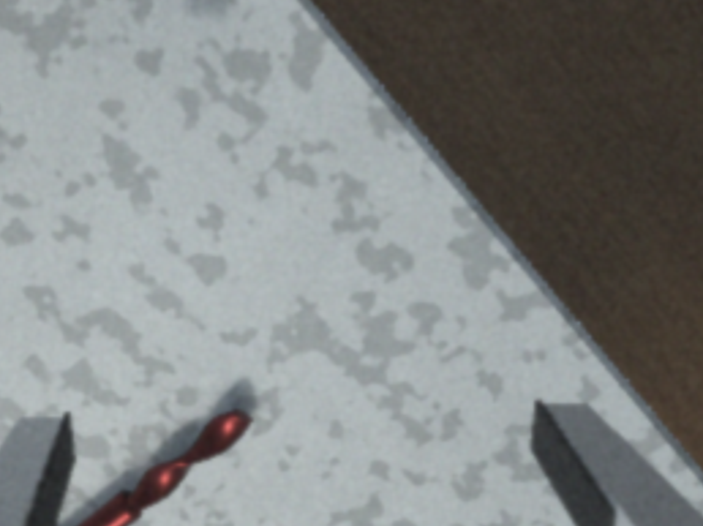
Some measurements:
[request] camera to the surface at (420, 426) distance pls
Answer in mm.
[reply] 225
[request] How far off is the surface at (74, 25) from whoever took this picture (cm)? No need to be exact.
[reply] 18
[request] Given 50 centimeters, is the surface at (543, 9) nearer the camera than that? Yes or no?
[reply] No
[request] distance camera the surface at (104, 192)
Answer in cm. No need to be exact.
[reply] 19
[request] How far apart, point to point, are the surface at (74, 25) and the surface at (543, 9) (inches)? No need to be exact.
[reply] 27
